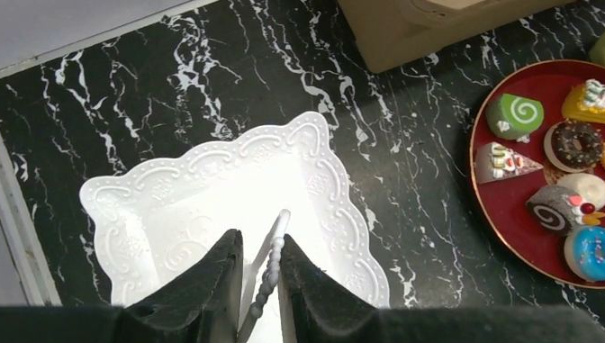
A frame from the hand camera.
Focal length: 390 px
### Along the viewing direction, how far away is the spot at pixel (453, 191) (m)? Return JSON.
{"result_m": 0.529}

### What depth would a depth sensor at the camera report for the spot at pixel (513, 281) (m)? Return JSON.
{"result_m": 0.514}

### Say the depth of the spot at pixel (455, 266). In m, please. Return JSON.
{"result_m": 0.506}

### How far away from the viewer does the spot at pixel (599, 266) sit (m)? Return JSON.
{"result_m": 0.497}

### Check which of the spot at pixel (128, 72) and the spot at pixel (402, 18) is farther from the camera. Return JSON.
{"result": "spot at pixel (128, 72)"}

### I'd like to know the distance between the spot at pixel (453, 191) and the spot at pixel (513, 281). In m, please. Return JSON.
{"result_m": 0.135}

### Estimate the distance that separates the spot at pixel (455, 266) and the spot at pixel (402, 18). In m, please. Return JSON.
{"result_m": 0.304}

